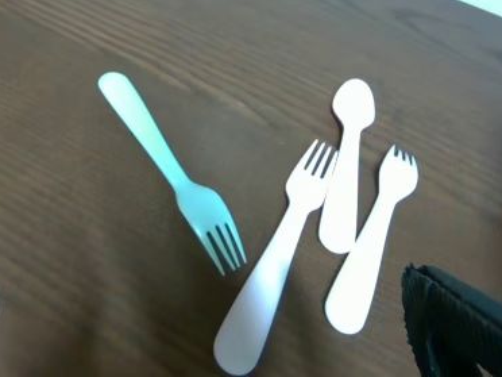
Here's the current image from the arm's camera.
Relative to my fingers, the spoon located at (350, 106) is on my right.
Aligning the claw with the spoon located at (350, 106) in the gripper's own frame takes 0.122 metres right and 0.058 metres down.
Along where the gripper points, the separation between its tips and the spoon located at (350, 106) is 0.245 metres.
